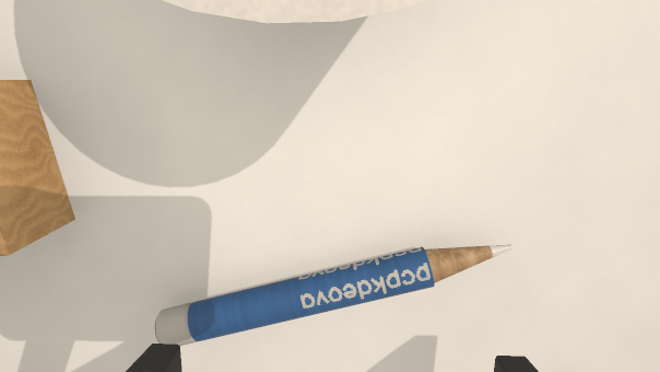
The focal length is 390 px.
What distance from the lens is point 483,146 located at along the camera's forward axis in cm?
11.9

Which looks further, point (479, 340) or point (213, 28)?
point (479, 340)

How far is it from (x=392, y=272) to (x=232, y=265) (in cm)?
5.3

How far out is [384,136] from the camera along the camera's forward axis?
0.388ft

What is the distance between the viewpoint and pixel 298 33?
111 mm

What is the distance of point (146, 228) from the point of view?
12.5 cm

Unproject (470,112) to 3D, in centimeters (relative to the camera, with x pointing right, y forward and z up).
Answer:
(4.2, 11.7, 2.2)

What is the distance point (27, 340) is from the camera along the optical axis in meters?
0.136

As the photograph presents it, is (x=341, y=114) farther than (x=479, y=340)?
No

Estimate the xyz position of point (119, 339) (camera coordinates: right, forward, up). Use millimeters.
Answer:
(-74, 136, -54)

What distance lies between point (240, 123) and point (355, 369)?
0.095 m

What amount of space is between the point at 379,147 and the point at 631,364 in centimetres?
12.1

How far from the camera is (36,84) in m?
0.114

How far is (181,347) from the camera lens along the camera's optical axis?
0.448ft

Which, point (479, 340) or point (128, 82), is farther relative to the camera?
point (479, 340)

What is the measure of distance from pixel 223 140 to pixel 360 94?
0.044 meters

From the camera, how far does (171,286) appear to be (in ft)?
0.428
